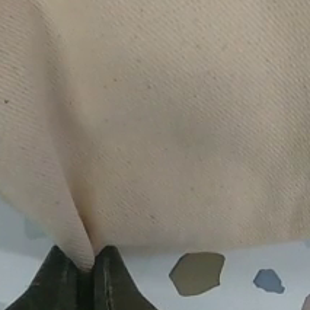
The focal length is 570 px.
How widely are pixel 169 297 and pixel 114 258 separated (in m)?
0.04

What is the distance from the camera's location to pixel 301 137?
0.13 meters

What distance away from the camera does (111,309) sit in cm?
9.6

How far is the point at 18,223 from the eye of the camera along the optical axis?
0.455ft

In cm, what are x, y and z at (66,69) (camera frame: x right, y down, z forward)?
(-1.8, -1.7, 11.5)

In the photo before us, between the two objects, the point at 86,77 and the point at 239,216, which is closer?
the point at 86,77

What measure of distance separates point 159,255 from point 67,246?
0.03 metres

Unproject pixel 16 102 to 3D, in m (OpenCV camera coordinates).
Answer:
(-0.028, -0.011, 0.116)

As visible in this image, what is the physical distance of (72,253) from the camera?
0.433 feet

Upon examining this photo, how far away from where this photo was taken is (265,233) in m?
0.14

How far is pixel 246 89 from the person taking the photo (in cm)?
11.9

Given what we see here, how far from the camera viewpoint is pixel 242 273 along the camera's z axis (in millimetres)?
156

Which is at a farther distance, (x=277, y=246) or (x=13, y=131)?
(x=277, y=246)

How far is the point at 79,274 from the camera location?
123mm

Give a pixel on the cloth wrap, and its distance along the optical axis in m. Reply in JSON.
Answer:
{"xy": [197, 21], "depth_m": 0.111}

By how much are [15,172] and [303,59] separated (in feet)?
0.21

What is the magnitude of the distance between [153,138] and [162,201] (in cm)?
1.8
